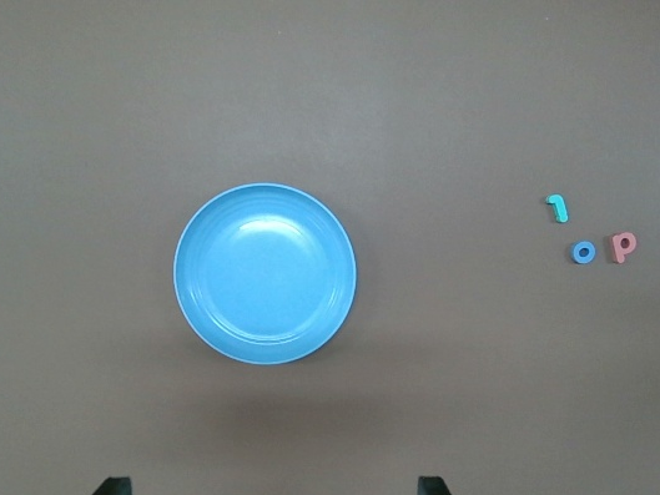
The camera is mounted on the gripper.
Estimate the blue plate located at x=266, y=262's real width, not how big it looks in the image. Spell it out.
Twenty centimetres
